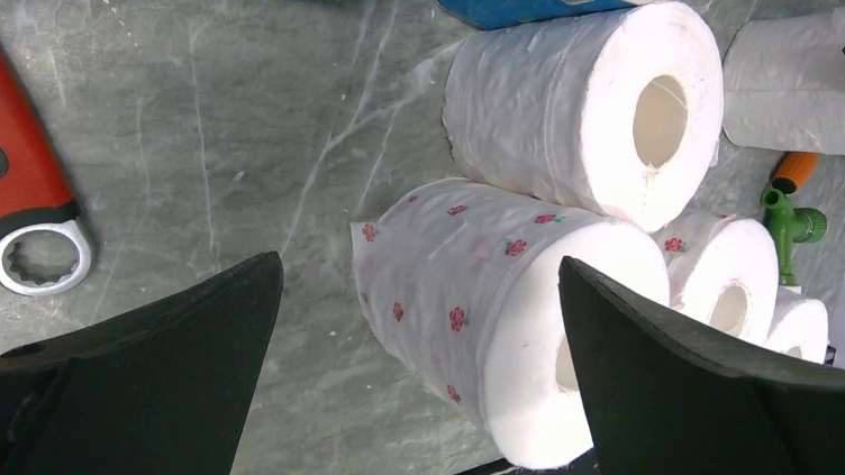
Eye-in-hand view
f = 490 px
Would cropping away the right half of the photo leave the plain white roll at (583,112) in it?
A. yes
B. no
B. no
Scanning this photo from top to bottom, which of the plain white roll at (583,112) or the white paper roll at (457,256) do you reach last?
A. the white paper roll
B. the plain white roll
A. the white paper roll
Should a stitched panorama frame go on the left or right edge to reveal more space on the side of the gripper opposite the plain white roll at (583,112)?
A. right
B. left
B. left
